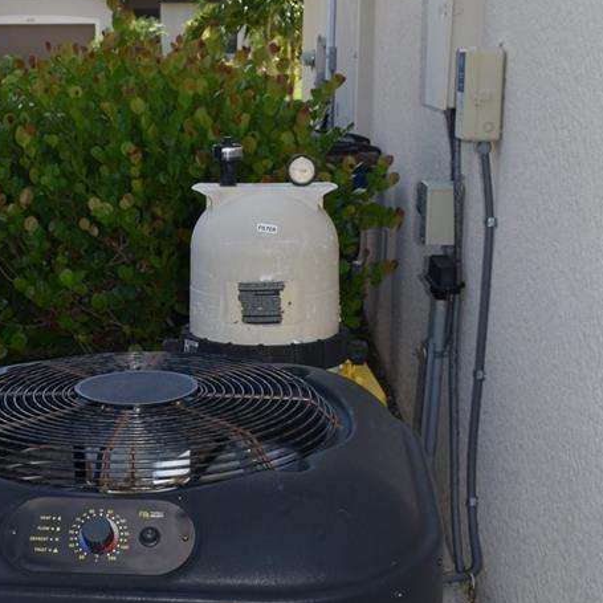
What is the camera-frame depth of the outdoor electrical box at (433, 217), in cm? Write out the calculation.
Opposite edges: (434, 181), (437, 253)
Actual size parallel to the image plane ~ 22.0 cm
Size in pixels = sqrt((437 - 434)**2 + (253 - 181)**2) = 72 px
Focal length ~ 1190 px
Depth = focal length * actual size / size in pixels = 1190 * 22.0 / 72 = 363.6 cm
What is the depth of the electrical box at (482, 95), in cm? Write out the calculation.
Opposite edges: (481, 47), (477, 144)
Actual size parallel to the image plane ~ 24.0 cm
Size in pixels = sqrt((481 - 477)**2 + (144 - 47)**2) = 97 px
Depth = focal length * actual size / size in pixels = 1190 * 24.0 / 97 = 294.4 cm
